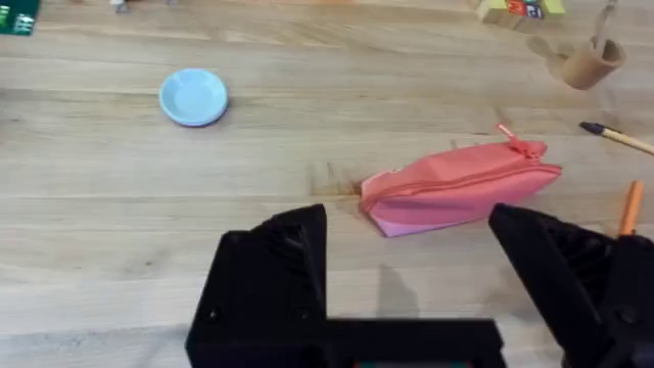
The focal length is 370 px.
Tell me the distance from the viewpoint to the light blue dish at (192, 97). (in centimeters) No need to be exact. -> 47
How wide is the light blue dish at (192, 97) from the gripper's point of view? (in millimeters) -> 82
